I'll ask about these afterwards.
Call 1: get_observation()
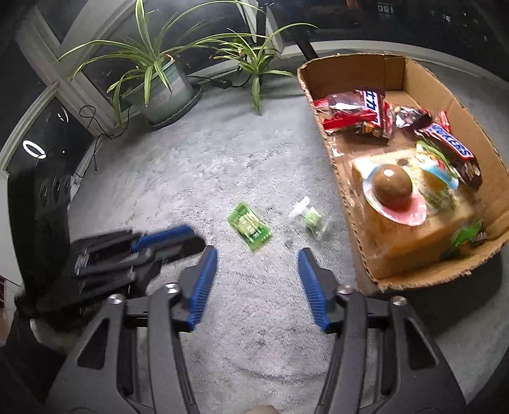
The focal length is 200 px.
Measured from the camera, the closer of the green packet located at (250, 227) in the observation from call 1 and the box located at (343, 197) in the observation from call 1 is the box.
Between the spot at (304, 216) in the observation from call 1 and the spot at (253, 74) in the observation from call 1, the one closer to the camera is the spot at (304, 216) in the observation from call 1.
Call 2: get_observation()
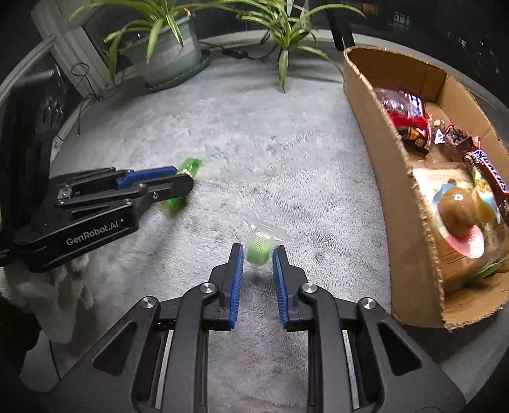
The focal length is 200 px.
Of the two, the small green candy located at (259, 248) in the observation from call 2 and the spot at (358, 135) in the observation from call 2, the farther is the spot at (358, 135) in the observation from call 2.
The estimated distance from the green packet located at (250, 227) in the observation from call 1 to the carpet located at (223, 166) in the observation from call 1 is 9.8 cm.
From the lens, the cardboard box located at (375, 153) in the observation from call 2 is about 13.4 cm away.
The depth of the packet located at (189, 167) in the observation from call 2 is 17.1 cm.
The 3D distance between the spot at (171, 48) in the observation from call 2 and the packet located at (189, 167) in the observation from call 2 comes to 24.3 cm.
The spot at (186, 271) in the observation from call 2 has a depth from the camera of 14.3 cm.
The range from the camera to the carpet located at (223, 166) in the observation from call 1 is 24.5 cm.
